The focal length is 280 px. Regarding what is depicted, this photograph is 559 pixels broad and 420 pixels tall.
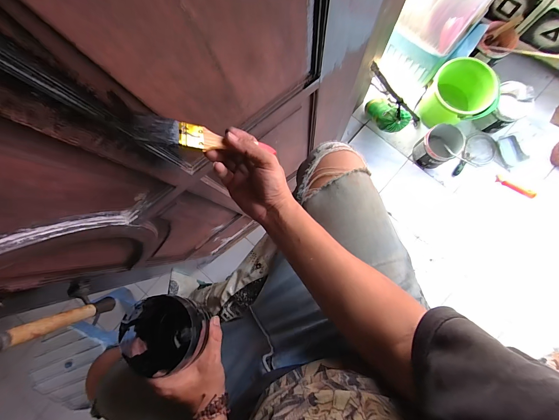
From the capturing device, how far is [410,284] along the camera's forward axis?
15.29 inches

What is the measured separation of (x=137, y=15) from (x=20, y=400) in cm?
216.1

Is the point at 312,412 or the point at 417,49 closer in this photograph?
the point at 312,412

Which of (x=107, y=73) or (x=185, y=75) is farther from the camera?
(x=185, y=75)

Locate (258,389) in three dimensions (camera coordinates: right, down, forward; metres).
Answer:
(-0.026, 0.223, 0.343)

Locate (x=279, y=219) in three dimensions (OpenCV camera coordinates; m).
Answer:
(0.001, 0.012, 0.346)

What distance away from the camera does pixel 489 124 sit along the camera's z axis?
143.9 centimetres

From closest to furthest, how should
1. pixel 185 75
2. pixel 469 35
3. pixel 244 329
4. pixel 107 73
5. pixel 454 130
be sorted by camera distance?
pixel 107 73 < pixel 185 75 < pixel 244 329 < pixel 454 130 < pixel 469 35

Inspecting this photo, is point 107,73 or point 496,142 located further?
point 496,142

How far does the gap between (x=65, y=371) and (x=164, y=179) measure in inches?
42.39

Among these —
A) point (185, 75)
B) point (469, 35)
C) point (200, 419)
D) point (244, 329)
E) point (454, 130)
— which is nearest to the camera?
point (185, 75)

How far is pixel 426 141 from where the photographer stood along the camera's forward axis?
4.477ft

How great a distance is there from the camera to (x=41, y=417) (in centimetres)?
145.2

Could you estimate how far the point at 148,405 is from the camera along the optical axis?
402mm

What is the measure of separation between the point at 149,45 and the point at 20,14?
8.4 centimetres

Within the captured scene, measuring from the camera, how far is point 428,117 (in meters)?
1.487

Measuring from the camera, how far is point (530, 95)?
134.4 centimetres

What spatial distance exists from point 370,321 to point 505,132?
177.1cm

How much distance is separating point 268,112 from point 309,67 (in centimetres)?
9.7

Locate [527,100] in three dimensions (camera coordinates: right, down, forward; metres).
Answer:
(1.216, -0.534, 1.374)

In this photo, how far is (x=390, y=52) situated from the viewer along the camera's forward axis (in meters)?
1.575

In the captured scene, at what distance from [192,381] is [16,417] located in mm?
1980

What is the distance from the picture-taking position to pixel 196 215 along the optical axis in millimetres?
699
